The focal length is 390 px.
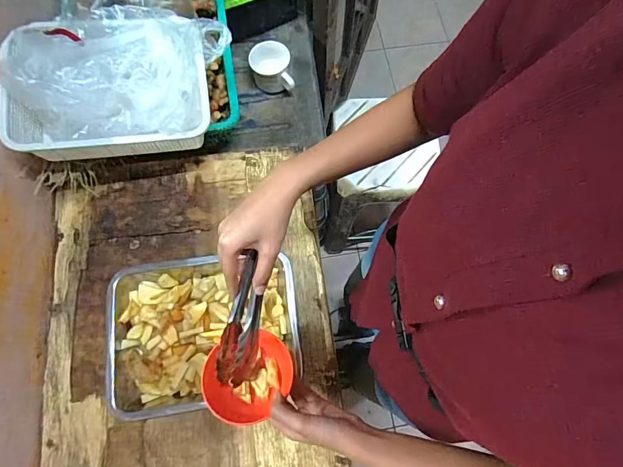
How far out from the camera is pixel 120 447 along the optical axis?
0.584 meters

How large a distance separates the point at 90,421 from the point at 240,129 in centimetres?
57.3

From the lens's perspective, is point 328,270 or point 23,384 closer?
point 23,384

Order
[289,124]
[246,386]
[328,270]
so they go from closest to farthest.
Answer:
1. [246,386]
2. [289,124]
3. [328,270]

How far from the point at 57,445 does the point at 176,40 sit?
0.628m

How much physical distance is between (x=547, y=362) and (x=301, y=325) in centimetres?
44.9

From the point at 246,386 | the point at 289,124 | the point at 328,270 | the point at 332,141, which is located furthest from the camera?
the point at 328,270

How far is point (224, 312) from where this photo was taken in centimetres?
62.2

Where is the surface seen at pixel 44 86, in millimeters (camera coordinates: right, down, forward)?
(-372, -205, 566)

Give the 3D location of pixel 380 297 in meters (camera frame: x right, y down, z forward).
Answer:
(0.084, 0.078, 0.471)

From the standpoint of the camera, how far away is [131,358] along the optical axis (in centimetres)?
60.0

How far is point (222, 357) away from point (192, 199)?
322 mm

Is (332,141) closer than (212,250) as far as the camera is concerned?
Yes

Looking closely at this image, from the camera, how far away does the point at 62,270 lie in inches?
25.90

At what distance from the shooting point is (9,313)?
1.834 feet

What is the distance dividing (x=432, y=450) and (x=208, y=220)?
19.09 inches

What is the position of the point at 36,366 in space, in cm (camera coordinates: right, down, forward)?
(-41.7, 20.3, 61.8)

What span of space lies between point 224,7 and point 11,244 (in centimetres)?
59.8

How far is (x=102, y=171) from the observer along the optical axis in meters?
0.677

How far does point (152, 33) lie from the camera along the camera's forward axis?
624 mm

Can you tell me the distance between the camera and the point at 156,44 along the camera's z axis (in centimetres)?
62.4

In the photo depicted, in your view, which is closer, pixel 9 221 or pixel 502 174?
pixel 502 174

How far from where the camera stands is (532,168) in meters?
0.212
